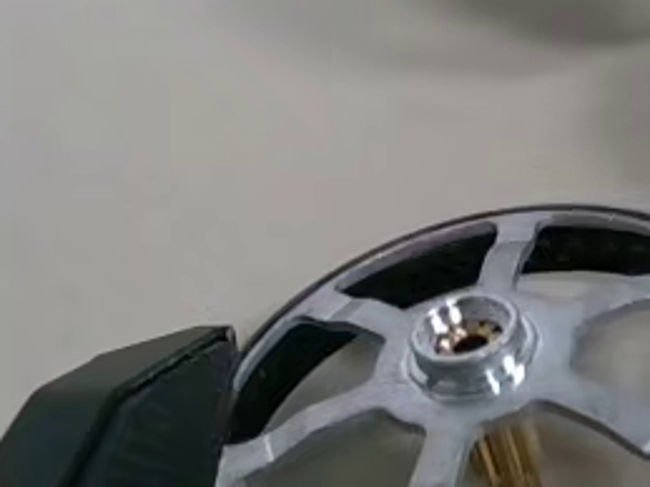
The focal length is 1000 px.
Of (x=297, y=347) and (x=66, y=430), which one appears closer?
(x=66, y=430)

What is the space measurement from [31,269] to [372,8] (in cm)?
10.5

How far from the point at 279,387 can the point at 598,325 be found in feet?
0.17

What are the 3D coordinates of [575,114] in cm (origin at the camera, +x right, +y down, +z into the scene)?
(5.4, -2.8, 21.0)

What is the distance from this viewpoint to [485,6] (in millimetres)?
244

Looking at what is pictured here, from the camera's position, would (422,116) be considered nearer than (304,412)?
No

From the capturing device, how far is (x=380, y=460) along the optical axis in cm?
15.3

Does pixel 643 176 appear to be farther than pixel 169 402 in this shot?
Yes

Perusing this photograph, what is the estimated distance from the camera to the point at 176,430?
86mm

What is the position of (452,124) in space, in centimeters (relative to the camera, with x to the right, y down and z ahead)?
(2.8, -2.6, 21.2)

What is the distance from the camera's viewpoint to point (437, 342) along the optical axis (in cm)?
13.7

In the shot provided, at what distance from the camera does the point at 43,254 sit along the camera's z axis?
19.9 centimetres

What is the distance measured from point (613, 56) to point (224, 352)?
0.15m

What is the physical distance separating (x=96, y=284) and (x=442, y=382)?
3.26 inches

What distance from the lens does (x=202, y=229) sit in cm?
19.7

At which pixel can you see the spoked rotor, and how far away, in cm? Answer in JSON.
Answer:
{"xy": [505, 425], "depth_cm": 12.6}

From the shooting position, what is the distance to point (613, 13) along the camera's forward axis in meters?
0.24

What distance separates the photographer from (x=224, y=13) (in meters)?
0.25
